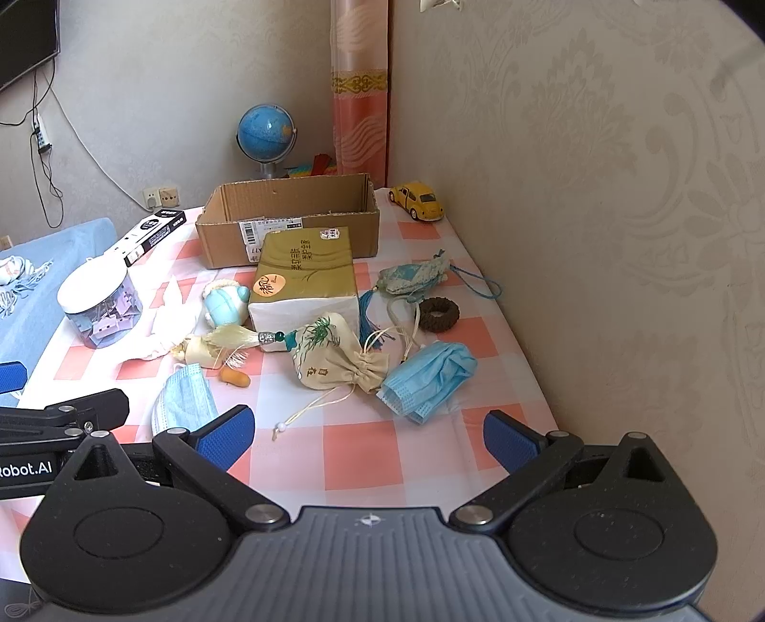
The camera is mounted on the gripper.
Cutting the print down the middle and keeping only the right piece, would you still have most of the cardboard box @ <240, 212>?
no
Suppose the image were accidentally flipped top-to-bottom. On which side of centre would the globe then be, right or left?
left
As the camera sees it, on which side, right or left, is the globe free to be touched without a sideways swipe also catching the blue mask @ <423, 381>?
left
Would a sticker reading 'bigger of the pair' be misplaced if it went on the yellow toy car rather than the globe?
yes
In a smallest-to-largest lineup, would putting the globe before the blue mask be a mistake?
yes
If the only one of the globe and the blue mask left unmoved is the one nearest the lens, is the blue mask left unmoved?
yes
